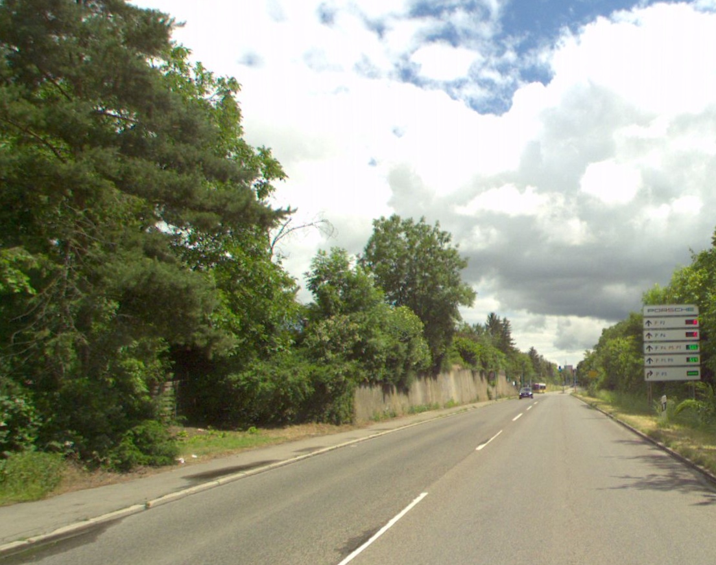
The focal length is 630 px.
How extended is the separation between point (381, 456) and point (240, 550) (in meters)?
8.24

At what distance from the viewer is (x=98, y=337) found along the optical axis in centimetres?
1513

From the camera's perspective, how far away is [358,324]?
86.7 ft

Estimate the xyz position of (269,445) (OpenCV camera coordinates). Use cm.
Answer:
(-238, 469, 1928)

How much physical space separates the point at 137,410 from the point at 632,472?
10693mm

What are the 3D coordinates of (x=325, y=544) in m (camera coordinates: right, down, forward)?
(-0.32, 2.61, 6.46)

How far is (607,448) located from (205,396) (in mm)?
15023

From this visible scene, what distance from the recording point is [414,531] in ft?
21.2

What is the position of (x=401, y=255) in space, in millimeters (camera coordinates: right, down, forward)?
(3005, -1653, 41188)

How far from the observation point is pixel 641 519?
6077 millimetres

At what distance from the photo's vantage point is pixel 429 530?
6431mm

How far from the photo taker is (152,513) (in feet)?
32.7

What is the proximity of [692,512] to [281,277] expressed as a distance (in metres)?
19.8

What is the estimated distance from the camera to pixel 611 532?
18.4 ft

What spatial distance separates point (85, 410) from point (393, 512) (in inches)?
315

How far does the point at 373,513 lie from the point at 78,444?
761 centimetres

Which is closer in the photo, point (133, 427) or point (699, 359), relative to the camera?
point (133, 427)

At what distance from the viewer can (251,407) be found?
2406 centimetres

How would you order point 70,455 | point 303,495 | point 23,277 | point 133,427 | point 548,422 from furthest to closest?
1. point 548,422
2. point 133,427
3. point 70,455
4. point 23,277
5. point 303,495

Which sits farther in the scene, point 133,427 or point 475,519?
point 133,427

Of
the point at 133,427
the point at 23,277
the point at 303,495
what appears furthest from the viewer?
the point at 133,427

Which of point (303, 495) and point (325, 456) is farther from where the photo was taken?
point (325, 456)

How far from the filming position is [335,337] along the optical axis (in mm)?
26156
